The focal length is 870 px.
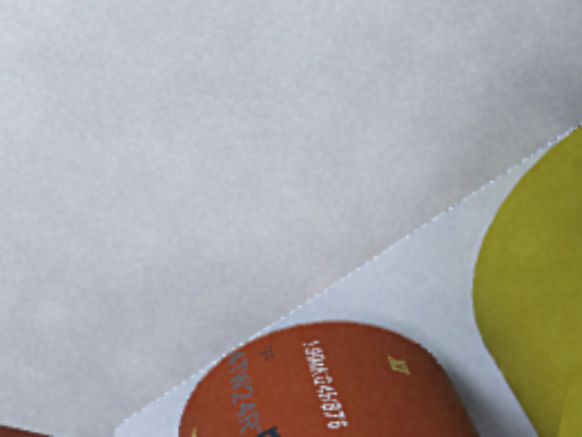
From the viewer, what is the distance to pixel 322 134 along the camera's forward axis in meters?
0.199

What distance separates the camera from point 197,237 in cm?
20.7

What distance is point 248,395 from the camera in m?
0.204

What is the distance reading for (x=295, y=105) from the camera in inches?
7.65

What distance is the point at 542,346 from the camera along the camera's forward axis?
0.192m
